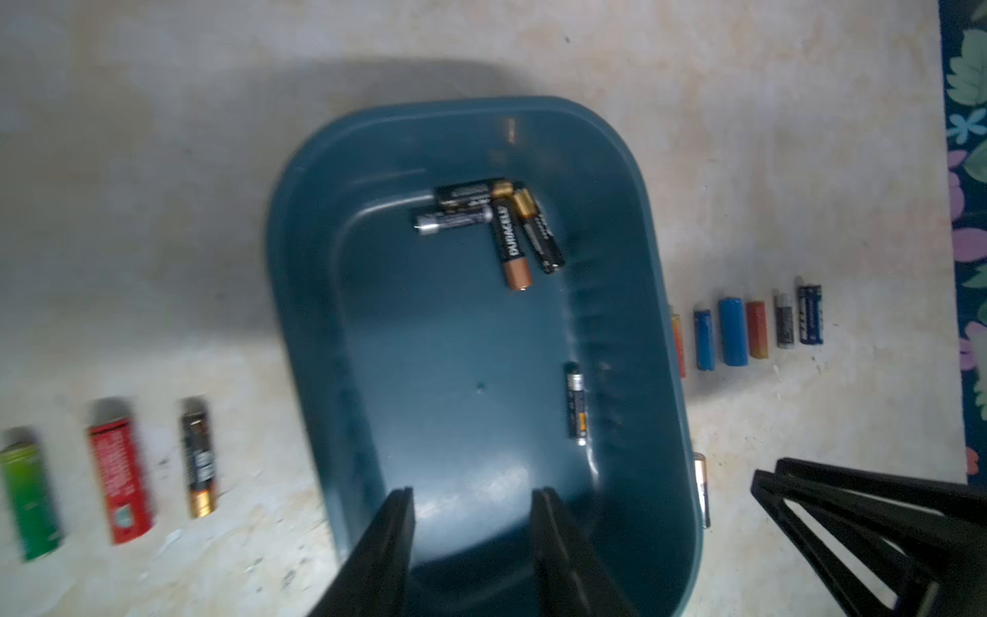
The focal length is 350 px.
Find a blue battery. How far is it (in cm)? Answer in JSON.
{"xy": [731, 305], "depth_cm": 25.4}
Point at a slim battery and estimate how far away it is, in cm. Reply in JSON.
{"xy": [505, 230], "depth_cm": 19.7}
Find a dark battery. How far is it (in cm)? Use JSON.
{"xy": [200, 461], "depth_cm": 15.2}
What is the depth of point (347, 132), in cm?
12.4
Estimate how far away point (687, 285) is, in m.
0.258
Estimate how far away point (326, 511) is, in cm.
11.8
